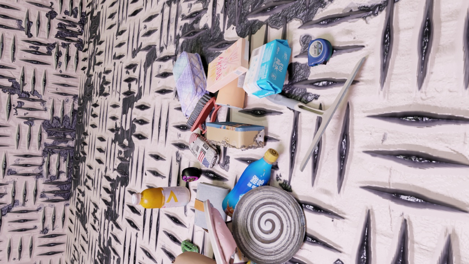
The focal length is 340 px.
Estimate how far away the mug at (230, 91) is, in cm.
91.3
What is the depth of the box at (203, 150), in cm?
104.7
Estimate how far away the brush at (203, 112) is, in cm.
102.1
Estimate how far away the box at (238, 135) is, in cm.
88.8
